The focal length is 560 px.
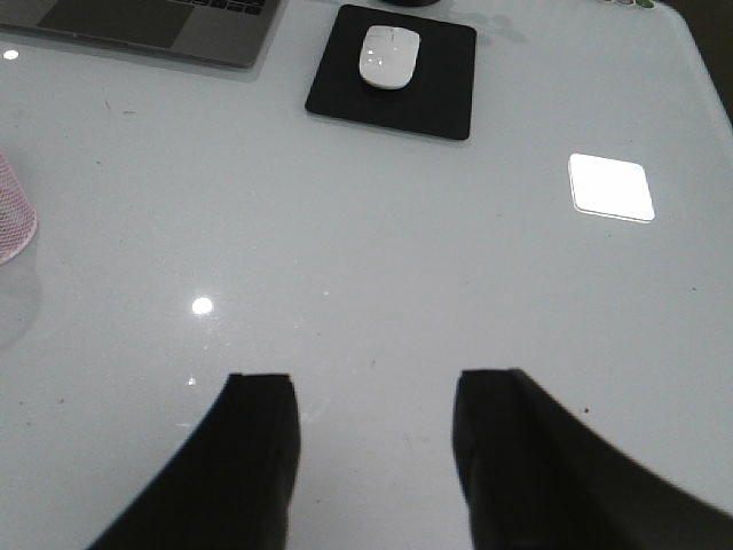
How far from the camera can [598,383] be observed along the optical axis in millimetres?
407

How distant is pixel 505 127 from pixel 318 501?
1.315 feet

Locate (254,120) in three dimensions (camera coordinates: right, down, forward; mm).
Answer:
(-103, -134, 537)

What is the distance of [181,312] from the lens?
0.406m

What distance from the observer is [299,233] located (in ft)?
1.511

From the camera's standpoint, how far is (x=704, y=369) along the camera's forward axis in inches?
16.70

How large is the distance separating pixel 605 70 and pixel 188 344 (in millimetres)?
550

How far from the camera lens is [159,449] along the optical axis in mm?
348

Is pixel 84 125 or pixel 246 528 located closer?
pixel 246 528

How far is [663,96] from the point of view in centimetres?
63.2

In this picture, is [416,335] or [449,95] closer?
[416,335]

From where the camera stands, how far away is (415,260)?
456 millimetres

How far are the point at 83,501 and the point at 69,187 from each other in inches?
10.00

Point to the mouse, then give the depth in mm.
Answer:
(388, 54), 585 mm

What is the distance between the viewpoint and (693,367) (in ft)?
1.393

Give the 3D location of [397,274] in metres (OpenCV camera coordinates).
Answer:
(0.028, 0.010, 0.446)

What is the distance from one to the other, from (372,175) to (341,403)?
8.61 inches
